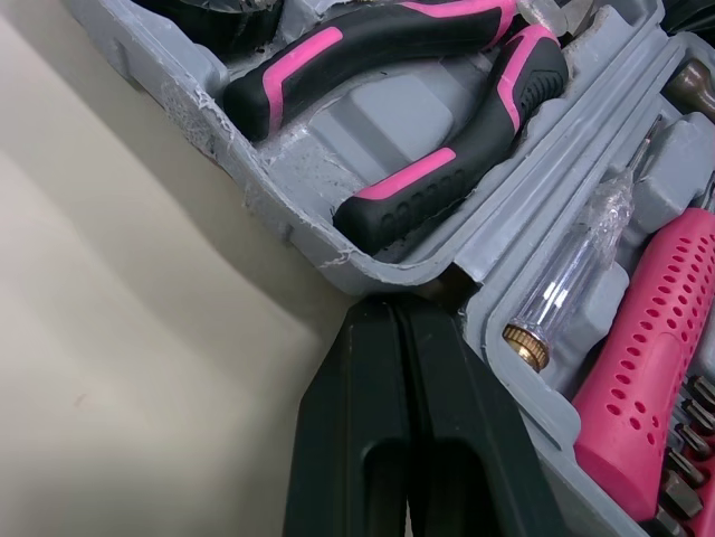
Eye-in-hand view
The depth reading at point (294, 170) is 9.6 cm.
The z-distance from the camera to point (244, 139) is 7.8 cm.
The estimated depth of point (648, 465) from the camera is 8.1 cm.
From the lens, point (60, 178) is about 8.2 cm away.
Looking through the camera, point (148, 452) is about 7.2 cm away.
